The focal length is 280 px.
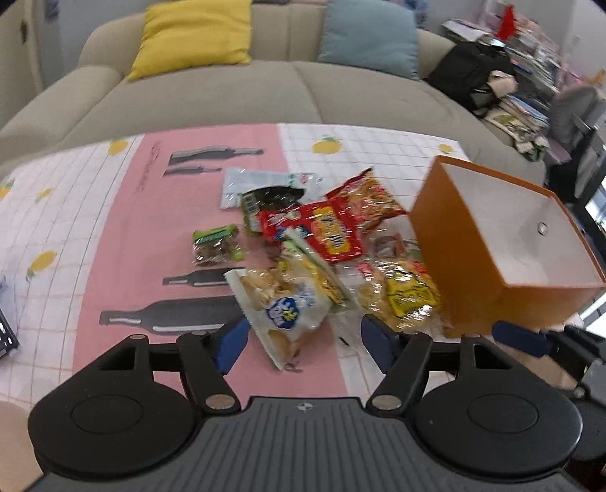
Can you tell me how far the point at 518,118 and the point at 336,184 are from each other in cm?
99.8

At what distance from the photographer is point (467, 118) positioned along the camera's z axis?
81.4 centimetres

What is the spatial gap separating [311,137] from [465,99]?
2.780ft

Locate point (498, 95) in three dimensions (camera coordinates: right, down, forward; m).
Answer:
(0.802, -0.648, 0.828)

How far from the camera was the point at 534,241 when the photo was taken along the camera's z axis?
0.413 m

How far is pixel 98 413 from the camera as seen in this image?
0.045m

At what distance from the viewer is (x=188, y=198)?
385 mm

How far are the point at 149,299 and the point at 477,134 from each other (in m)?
1.005

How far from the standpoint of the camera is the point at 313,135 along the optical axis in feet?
1.786

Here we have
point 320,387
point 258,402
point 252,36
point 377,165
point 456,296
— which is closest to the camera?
point 258,402

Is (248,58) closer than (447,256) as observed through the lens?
No

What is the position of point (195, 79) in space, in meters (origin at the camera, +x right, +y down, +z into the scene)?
(-0.328, -0.521, 0.689)

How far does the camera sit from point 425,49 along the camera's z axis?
1.012 metres

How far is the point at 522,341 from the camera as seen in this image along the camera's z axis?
167 mm

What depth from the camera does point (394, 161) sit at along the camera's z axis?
1.712 ft

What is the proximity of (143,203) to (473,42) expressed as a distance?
4.870 ft

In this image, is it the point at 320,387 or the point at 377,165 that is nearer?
the point at 320,387

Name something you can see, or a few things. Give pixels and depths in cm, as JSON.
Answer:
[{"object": "silver packet", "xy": [261, 182], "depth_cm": 38.7}, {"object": "small green packet", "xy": [216, 244], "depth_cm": 29.4}, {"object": "orange-red packet", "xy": [366, 199], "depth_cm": 36.9}, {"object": "red packet", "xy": [322, 231], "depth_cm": 33.8}, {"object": "blue logo", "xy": [282, 314], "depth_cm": 24.3}]
